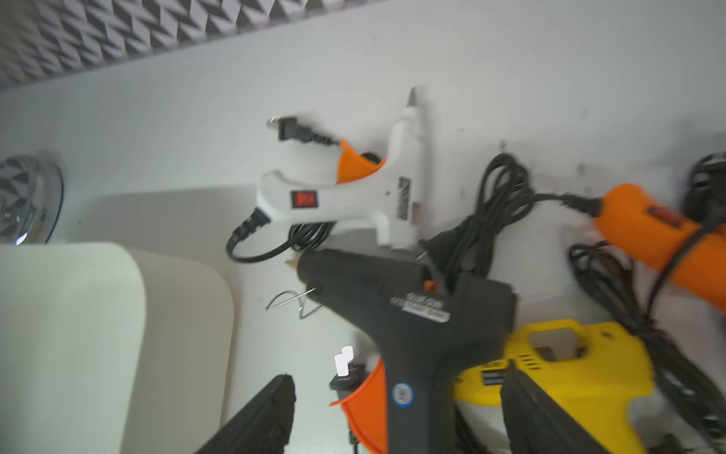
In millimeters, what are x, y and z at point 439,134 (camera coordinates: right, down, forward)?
(58, -72, 203)

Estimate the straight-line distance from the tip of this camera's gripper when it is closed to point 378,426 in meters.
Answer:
0.073

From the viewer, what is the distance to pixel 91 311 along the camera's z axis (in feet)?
0.825

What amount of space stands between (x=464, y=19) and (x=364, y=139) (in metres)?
0.132

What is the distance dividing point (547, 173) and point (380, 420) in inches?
7.25

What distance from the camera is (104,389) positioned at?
0.229 m

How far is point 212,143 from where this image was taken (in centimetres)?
26.2

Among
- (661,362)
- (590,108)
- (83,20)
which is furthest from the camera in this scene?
(83,20)

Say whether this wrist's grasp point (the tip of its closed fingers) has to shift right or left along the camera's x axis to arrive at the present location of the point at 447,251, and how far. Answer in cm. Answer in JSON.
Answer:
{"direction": "right", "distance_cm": 5.0}

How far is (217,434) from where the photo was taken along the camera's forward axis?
62 millimetres

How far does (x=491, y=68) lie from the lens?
205mm

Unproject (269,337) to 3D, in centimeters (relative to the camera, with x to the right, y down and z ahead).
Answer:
(-7.6, 7.8, 20.0)

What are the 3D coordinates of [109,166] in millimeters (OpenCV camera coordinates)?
(-296, -69, 292)

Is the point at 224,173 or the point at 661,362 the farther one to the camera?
the point at 224,173

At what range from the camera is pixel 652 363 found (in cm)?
13.4

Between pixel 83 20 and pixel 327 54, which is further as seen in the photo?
pixel 83 20

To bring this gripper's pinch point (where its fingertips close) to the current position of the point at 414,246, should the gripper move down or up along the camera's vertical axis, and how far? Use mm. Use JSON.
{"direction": "up", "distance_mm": 40}

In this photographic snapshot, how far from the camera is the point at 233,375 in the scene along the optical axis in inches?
7.97

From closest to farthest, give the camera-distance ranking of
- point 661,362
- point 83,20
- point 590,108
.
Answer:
point 661,362
point 590,108
point 83,20

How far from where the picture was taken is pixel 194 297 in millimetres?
184

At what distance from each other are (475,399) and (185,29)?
1.518 ft

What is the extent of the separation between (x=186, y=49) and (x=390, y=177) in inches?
12.33

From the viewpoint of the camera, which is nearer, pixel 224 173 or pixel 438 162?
pixel 438 162

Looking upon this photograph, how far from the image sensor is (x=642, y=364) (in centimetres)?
12.2

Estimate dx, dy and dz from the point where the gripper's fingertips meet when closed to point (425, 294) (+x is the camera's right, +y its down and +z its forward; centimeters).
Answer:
(2.7, -1.9, 4.5)

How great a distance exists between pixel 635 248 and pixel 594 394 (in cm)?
7.7

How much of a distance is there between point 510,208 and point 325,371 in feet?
0.545
